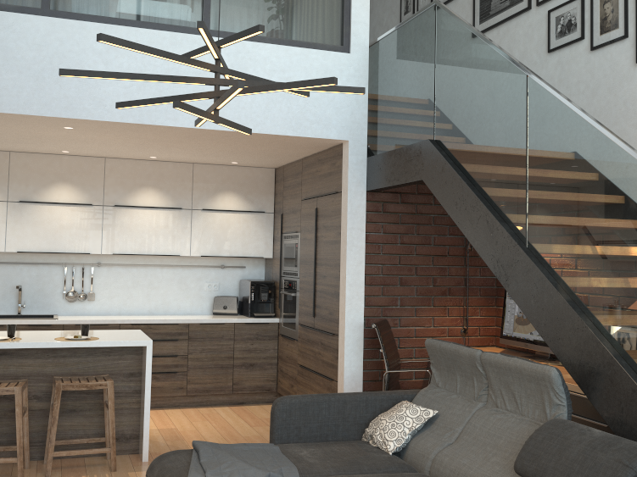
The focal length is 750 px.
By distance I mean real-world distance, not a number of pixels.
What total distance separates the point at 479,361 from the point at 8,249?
4.81m

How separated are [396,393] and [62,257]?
4223 millimetres

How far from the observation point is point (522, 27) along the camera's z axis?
606 cm

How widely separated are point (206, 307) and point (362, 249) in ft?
8.49

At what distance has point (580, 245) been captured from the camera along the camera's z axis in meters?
3.59

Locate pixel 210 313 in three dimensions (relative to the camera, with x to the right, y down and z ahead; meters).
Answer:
(-1.13, 0.79, 7.97)

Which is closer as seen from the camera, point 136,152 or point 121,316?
point 136,152

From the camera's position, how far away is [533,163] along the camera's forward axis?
396 centimetres

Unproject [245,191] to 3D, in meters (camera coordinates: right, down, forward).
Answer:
(-0.76, -0.49, 7.78)

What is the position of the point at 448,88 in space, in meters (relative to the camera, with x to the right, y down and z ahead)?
(0.84, -0.98, 4.85)

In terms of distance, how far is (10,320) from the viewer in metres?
6.76

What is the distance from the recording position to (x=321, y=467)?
12.6ft

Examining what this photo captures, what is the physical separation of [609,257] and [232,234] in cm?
486

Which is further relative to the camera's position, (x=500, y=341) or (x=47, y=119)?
(x=500, y=341)

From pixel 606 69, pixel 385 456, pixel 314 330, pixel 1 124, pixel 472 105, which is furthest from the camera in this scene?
pixel 314 330

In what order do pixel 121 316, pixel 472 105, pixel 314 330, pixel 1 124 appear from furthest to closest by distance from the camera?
pixel 121 316 > pixel 314 330 > pixel 1 124 > pixel 472 105

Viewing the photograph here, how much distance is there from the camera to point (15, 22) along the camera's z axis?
5.13m

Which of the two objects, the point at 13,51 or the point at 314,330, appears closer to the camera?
the point at 13,51

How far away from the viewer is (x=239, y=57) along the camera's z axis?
5653mm

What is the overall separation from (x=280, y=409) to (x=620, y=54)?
3.22 metres

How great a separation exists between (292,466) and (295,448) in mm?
384

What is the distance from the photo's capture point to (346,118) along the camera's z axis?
234 inches

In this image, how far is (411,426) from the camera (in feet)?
13.8
